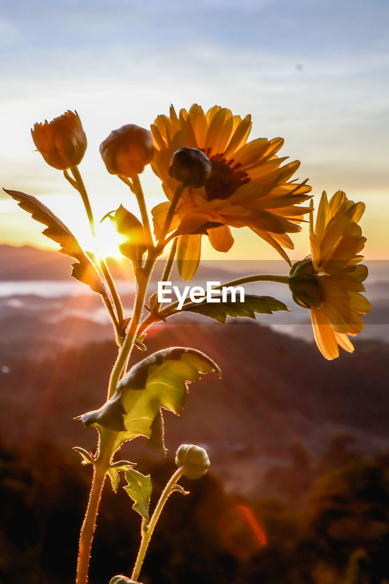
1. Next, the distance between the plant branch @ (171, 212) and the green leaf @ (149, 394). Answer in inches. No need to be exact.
around 2in
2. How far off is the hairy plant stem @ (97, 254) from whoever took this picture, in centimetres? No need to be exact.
around 24cm
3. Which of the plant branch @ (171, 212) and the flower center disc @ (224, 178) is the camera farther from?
the flower center disc
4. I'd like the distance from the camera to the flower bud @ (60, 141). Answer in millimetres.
around 236mm
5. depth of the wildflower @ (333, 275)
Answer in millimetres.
around 241mm
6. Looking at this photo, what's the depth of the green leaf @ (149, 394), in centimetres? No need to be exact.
around 23cm
